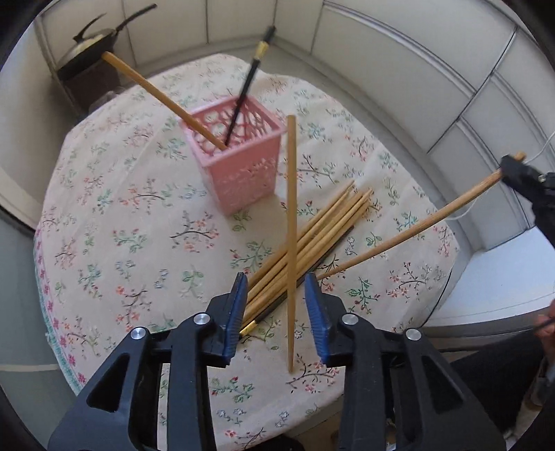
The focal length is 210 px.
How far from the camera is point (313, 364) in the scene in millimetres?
185

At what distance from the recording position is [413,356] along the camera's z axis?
0.169 feet

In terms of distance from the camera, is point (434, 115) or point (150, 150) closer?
point (150, 150)

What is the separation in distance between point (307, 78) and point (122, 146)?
35.38 inches

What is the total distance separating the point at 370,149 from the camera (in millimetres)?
307

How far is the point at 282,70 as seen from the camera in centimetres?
83.9

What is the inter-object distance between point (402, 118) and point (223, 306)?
0.843 metres

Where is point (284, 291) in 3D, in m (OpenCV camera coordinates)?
(0.007, 0.067, 0.212)

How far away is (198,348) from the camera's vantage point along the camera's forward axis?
0.062 meters

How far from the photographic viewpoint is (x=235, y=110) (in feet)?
0.613

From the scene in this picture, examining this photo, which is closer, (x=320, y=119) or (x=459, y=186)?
(x=320, y=119)

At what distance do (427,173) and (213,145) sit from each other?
798 millimetres

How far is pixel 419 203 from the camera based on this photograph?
27.8 centimetres

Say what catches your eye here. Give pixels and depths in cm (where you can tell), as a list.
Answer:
- cloth-covered counter (121,243): 20.9 cm
- pink holder (236,156): 15.7 cm
- bamboo chopstick (292,243)

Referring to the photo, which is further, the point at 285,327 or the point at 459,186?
the point at 459,186

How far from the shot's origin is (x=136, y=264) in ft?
0.663

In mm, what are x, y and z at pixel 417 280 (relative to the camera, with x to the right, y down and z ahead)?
(182, 70, 230)

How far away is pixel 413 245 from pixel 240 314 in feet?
0.852
